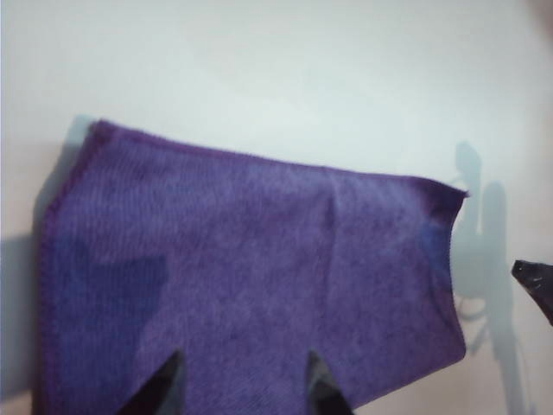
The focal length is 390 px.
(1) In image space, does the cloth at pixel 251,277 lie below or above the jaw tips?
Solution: above
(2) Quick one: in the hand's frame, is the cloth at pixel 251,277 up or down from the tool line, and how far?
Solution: 4.7 centimeters down
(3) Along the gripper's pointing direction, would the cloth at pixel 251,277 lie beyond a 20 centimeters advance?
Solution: no
